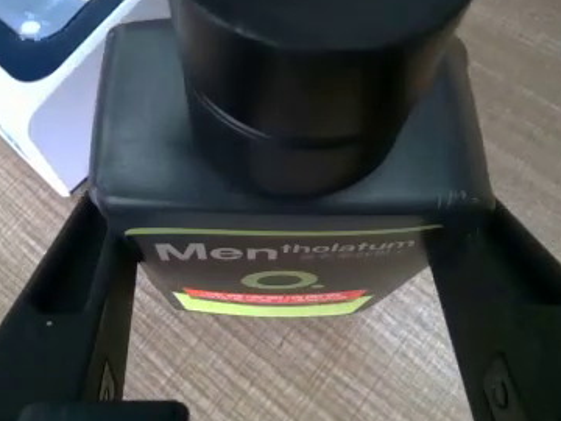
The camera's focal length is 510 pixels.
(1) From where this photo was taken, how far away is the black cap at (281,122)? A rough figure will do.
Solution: Estimated at 6 centimeters.
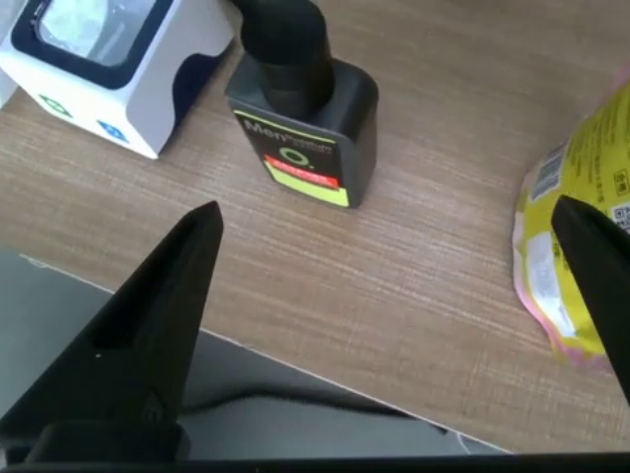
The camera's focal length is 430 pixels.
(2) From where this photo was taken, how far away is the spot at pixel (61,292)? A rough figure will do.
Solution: Estimated at 102 centimeters.
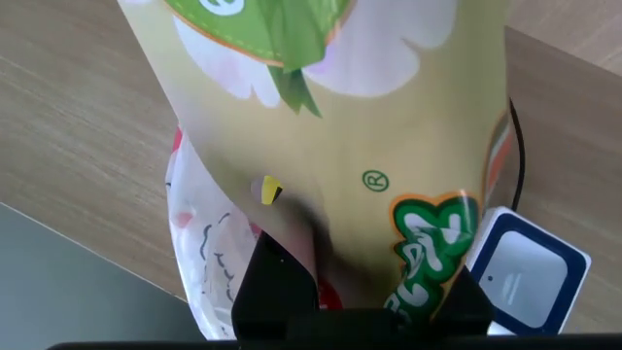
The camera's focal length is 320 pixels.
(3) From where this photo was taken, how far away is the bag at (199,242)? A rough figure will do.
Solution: Estimated at 14 centimeters.
